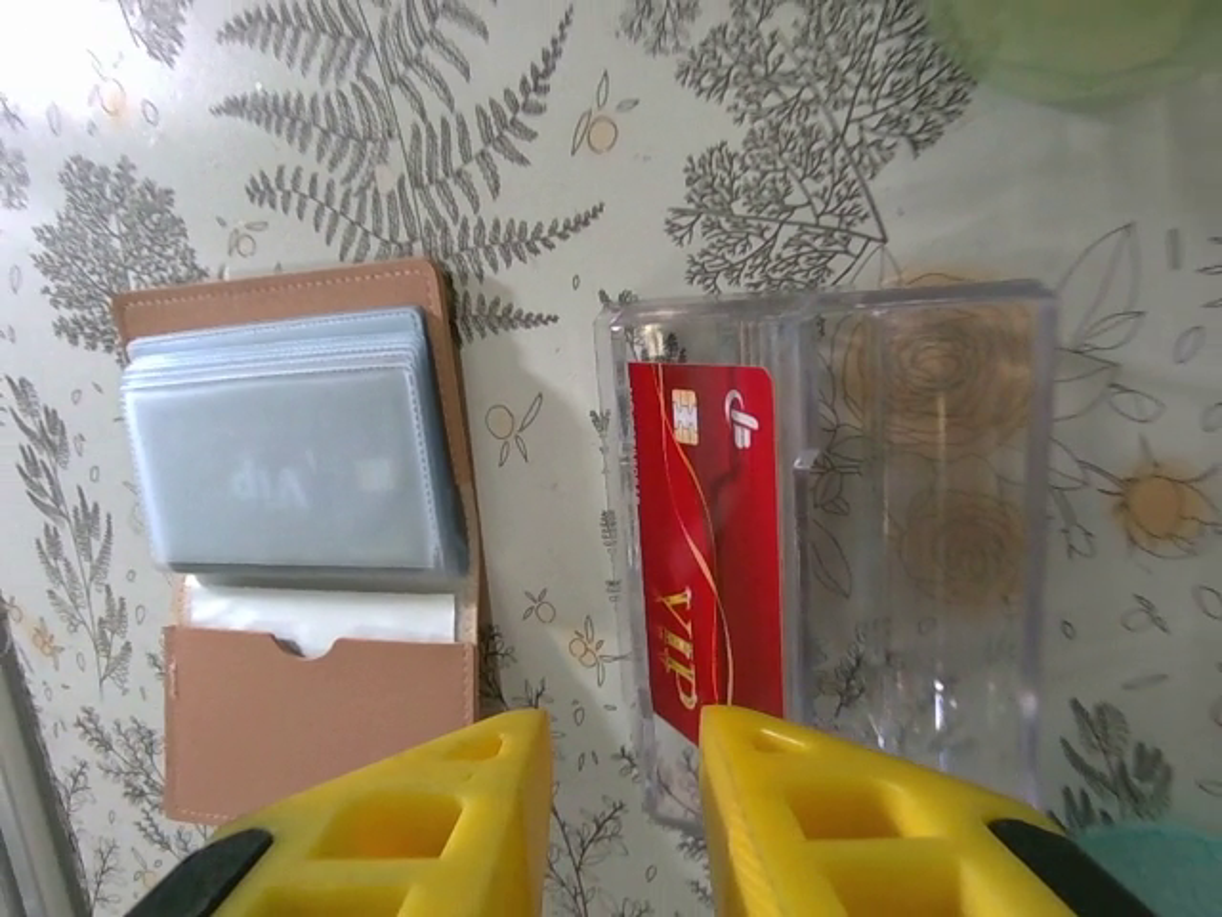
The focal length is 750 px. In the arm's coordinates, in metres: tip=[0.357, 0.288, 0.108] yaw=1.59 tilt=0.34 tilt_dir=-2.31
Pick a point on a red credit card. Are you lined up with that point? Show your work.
Red credit card: at (707, 547)
Going straight down, the gripper lands at: (697, 573)
Gap right in the picture ~ 0.001 m
Gap up in the picture ~ 0.006 m
Picture right, in the arm's axes = (cos(yaw), sin(yaw)) = (cos(1.59), sin(1.59)) = (-0.019, 1.000)
Picture up, in the arm's axes = (-sin(yaw), cos(yaw)) = (-1.000, -0.019)
Move = gap right * picture right + gap up * picture up = 0.001 * (-0.019, 1.000) + 0.006 * (-1.000, -0.019) = (-0.006, 0.001) m
Goal = tip + move = (0.357, 0.288) + (-0.006, 0.001) = (0.351, 0.289) m
Distance to move = sqrt((-0.006)**2 + 0.001**2) = 0.006 m
Lined up (within 0.02 m)? 0.006 < 0.02, so yes
